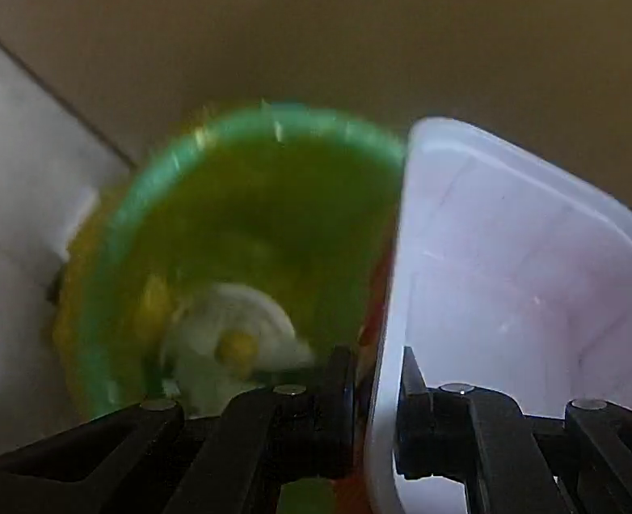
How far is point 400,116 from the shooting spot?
17.18 inches

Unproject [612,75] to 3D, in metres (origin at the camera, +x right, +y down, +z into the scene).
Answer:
(0.170, -0.103, 0.309)

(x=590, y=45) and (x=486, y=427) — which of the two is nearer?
(x=486, y=427)

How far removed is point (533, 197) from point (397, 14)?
0.19 metres

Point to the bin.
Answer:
(233,248)

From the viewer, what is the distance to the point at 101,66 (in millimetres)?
612

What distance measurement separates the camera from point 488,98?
0.38 metres

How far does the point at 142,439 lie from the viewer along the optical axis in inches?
3.36

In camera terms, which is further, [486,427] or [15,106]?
[15,106]

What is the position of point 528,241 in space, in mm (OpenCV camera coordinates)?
(85, -6, 234)

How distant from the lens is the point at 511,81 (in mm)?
355

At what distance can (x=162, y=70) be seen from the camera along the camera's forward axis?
1.807 ft

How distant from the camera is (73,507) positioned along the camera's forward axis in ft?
0.22

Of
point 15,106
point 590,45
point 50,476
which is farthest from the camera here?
point 15,106

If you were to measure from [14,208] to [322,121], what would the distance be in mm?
502

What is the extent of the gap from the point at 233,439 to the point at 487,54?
0.32 meters

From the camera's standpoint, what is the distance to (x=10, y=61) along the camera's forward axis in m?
0.74

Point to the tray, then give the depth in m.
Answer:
(532,281), 0.241 m
